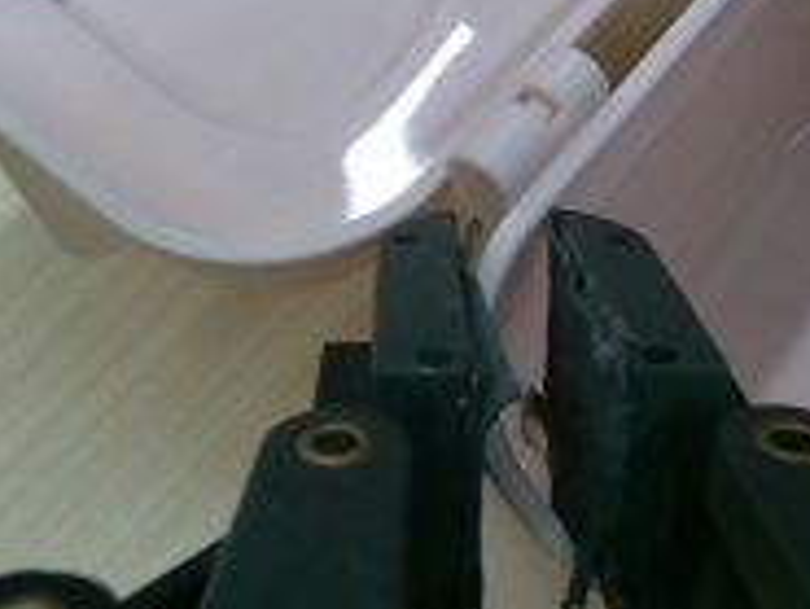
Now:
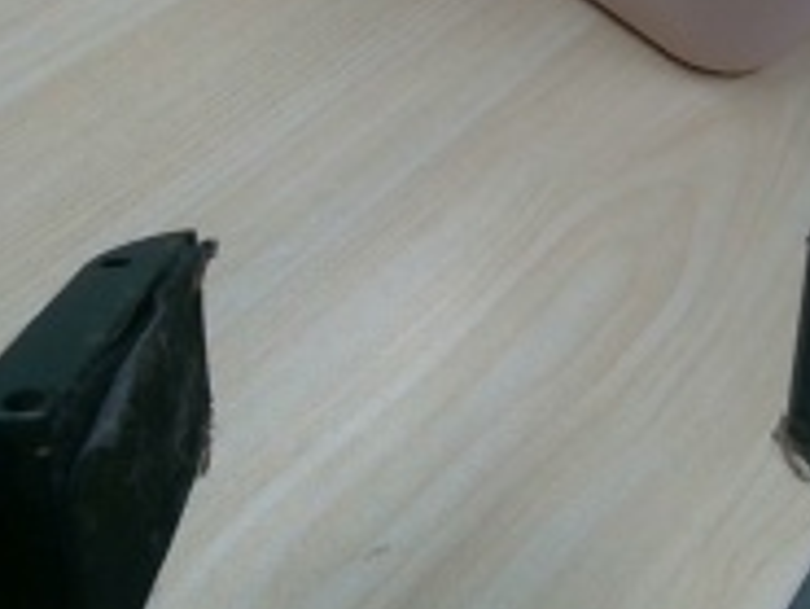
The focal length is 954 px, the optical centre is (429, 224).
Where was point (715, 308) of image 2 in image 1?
out of view
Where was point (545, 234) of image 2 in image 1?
out of view
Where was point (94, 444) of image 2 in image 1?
on the gripper
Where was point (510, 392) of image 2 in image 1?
out of view
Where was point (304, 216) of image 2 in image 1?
out of view
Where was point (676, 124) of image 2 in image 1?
out of view
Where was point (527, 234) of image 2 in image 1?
out of view
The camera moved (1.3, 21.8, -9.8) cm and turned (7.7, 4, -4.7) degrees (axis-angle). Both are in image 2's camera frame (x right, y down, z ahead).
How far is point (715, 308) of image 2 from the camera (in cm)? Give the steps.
Same point in image 1: out of view, so can't triangulate
Estimated depth ≈ 20.0 cm
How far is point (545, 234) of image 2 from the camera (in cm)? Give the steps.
Same point in image 1: out of view, so can't triangulate
Estimated depth ≈ 20.8 cm
